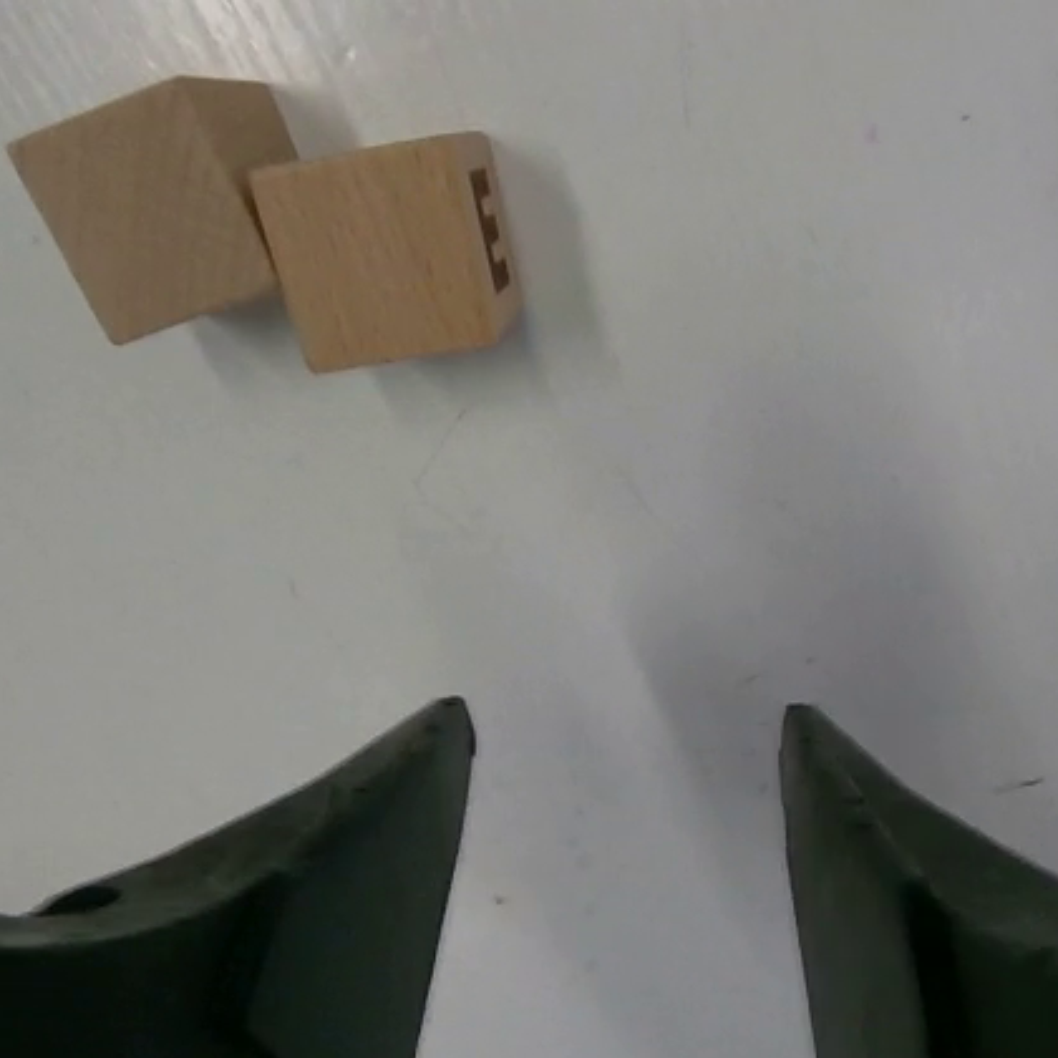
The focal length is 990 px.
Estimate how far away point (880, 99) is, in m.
0.158
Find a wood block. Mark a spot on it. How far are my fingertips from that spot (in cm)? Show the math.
Where the fingertips would meet: pixel (622, 722), depth ≈ 14.9 cm
Wood block: pixel (137, 182), depth ≈ 14.0 cm
Forward = object depth - fingertip depth = 14.0 - 14.9 = -0.9 cm
Right of the fingertips ≈ -6.9 cm
Down from the fingertips ≈ -7.8 cm
Total distance = √(forward² + right² + down²) = √((-0.9)² + (-6.9)² + (-7.8)²) = 10.5 cm
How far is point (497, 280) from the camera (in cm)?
15.5
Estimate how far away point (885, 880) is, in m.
0.083
